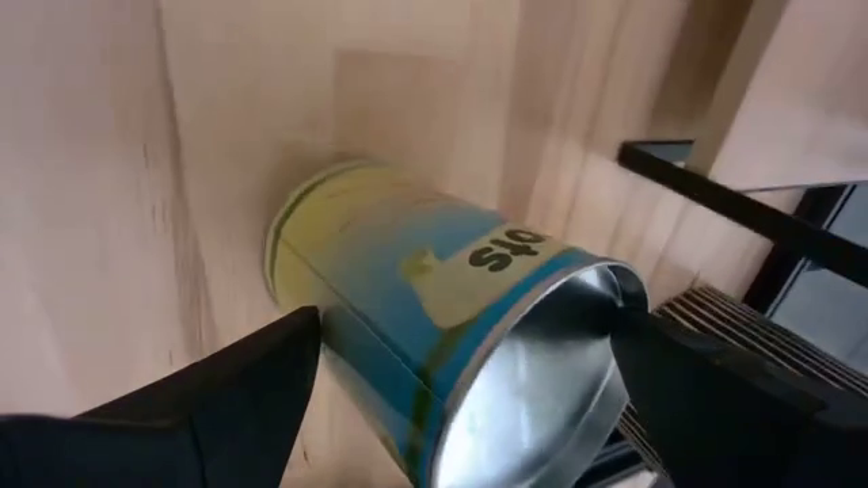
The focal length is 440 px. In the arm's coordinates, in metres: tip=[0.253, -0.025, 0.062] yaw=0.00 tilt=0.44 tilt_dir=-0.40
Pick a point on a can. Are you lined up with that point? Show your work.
Can: at (463, 304)
Where the gripper would land: (473, 321)
Error right in the image ≈ -0.012 m
Error up in the image ≈ 0.020 m
Image right, in the arm's axes = (cos(yaw), sin(yaw)) = (cos(0.00), sin(0.00)) = (1.000, 0.000)
Image up, in the arm's axes = (-sin(yaw), cos(yaw)) = (0.000, 1.000)
Move = error right × image right + error up × image up = -0.012 × (1.000, 0.000) + 0.020 × (0.000, 1.000) = (-0.012, 0.020) m
Goal = tip + move = (0.253, -0.025) + (-0.012, 0.020) = (0.241, -0.005) m
Length of the move = √((-0.012)² + 0.020²) = 0.023 m
Lined up (within 0.02 m)? 0.023 ≥ 0.02, so no
